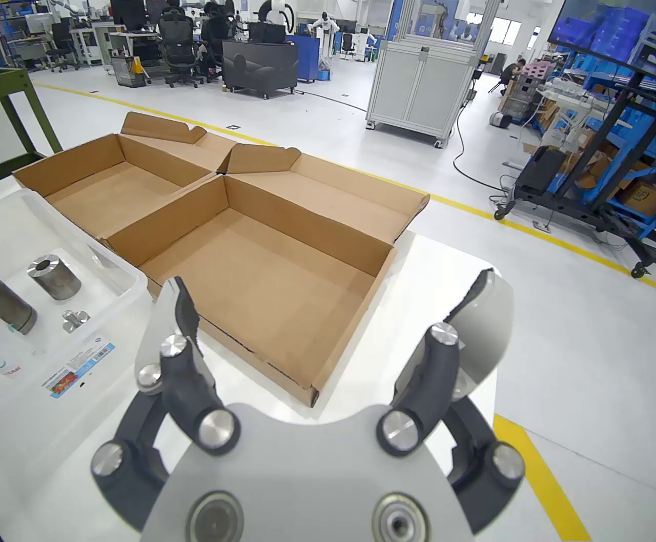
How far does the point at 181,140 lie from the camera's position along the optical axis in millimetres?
664

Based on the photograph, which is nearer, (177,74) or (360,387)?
(360,387)

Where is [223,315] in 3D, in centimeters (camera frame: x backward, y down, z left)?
(-32.1, 7.1, 12.4)

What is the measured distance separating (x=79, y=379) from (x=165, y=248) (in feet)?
0.739

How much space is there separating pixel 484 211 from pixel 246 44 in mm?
3702

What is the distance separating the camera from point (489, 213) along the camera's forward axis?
1784 mm

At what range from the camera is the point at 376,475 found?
1.97 inches

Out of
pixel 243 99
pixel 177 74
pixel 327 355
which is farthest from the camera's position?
pixel 177 74

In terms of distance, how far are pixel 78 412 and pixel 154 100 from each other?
13.758 feet

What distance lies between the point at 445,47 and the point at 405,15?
517 mm

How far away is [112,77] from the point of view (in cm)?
407.7

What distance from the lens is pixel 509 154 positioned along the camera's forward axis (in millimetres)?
2756

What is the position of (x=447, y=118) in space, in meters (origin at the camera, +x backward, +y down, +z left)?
(-2.576, -1.575, -1.418)

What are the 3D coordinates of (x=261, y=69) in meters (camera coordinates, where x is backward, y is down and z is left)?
(-3.286, -2.678, 0.788)

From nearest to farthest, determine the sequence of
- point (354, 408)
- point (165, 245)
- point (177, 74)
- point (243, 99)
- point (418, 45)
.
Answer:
point (354, 408) → point (165, 245) → point (418, 45) → point (243, 99) → point (177, 74)

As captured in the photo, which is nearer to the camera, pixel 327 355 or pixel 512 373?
pixel 327 355

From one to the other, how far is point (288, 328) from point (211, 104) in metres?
3.872

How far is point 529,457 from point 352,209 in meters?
1.034

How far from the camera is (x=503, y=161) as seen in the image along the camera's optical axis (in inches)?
100.95

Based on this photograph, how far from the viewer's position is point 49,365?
0.581ft

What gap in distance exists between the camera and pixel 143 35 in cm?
347.0

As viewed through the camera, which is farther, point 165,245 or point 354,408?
point 165,245

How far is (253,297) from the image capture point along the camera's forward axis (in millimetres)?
344
